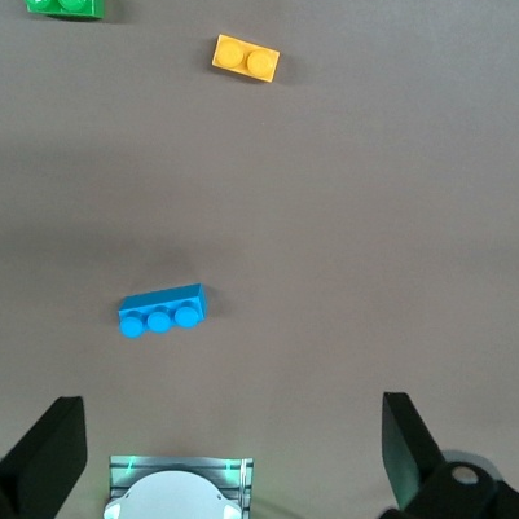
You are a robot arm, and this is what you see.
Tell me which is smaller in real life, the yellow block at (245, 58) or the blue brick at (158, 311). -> the yellow block
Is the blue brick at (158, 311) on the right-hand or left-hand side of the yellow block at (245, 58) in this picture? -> left
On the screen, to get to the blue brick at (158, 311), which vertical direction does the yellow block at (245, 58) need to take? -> down
